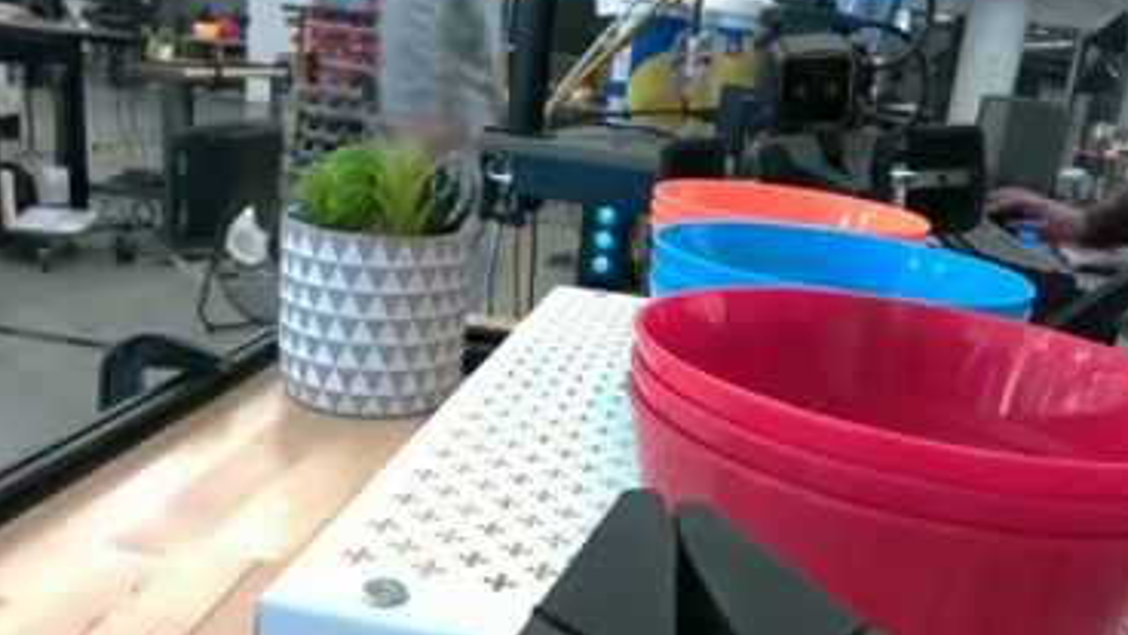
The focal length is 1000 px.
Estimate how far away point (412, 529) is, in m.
0.240
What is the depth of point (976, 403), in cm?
24.0
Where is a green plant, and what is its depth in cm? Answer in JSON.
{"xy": [381, 191], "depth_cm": 68.3}
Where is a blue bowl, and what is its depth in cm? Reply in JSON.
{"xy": [859, 268], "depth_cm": 36.4}
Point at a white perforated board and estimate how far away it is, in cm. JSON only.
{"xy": [409, 590], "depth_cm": 20.8}
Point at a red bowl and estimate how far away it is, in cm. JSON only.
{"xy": [960, 400], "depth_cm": 24.2}
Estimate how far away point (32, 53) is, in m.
3.660
